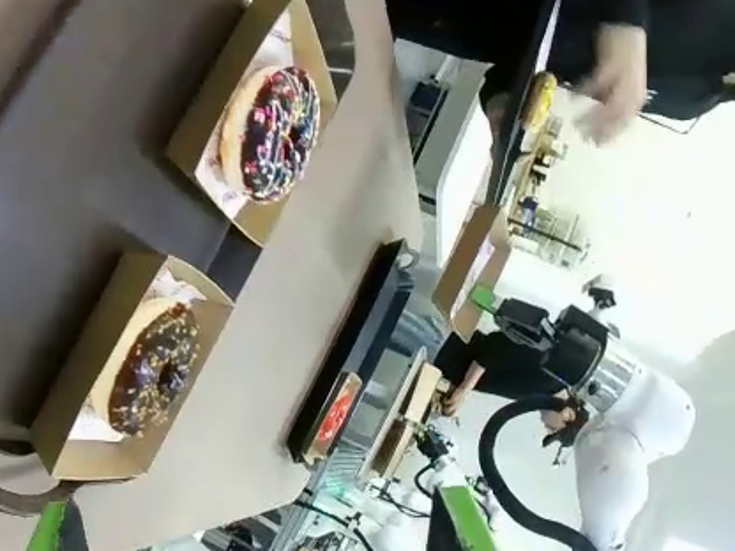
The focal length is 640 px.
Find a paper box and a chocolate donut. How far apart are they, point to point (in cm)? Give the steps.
Paper box: at (94, 343), depth: about 34.6 cm
Chocolate donut: at (271, 122), depth: about 39.9 cm
Offset across the image: about 16.8 cm
Depth offset = 39.9 - 34.6 = 5.3 cm
Straight-line distance = sqrt(offset across the image^2 + depth offset^2) = sqrt(16.8^2 + 5.3^2) = 17.6 cm
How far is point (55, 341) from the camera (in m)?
0.347
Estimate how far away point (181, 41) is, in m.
0.335
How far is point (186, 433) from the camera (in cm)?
57.7
